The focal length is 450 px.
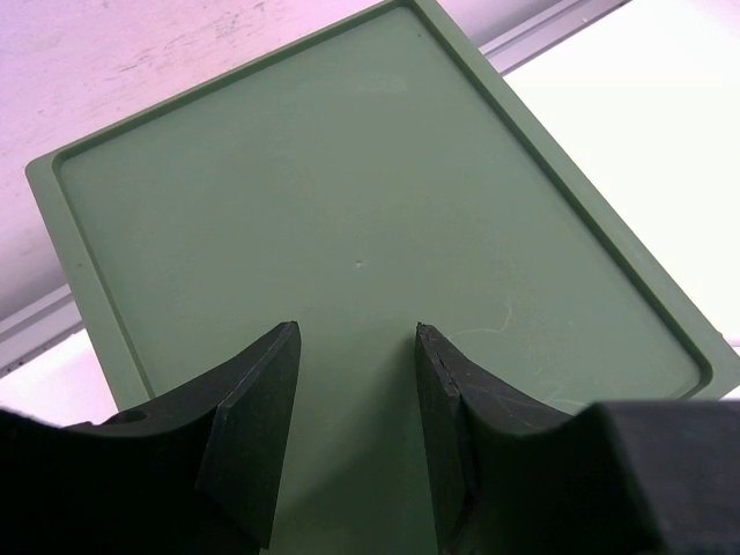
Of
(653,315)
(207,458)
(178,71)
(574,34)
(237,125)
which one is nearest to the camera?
(207,458)

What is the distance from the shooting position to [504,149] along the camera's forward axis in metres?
0.17

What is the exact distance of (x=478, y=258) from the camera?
0.523 feet

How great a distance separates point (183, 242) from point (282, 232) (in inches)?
1.39

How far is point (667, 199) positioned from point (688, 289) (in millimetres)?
86

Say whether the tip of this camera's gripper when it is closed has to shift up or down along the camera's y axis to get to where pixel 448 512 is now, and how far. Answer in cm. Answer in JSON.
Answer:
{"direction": "down", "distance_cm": 2.8}

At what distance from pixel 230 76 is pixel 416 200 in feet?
0.29

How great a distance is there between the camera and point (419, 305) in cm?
15.4

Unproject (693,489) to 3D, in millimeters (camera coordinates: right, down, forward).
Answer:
(21, 14, 30)

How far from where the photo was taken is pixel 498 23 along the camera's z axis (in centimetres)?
48.0

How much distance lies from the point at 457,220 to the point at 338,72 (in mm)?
79

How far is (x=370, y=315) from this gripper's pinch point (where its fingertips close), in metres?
0.009

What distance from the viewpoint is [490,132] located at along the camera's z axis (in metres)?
0.17

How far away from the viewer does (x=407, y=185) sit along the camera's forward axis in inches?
6.61

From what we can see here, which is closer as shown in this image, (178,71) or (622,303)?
(622,303)

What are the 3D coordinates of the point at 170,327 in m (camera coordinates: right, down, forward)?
(-0.068, 0.017, 0.151)

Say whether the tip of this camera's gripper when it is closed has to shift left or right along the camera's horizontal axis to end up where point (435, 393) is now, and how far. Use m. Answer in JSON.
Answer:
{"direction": "right", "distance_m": 0.021}

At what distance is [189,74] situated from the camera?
0.34 meters

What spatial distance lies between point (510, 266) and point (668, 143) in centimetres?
37.7

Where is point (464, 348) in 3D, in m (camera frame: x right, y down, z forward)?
(0.030, 0.023, 0.150)

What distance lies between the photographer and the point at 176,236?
161 millimetres

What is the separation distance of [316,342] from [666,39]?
529 millimetres

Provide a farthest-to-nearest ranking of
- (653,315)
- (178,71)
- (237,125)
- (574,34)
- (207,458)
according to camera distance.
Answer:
(574,34), (178,71), (237,125), (653,315), (207,458)

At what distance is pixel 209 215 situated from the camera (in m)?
0.16

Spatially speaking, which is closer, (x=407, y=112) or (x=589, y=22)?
(x=407, y=112)

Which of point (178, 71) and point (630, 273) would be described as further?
point (178, 71)

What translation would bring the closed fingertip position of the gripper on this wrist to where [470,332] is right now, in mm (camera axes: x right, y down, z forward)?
(39, 0, 2)
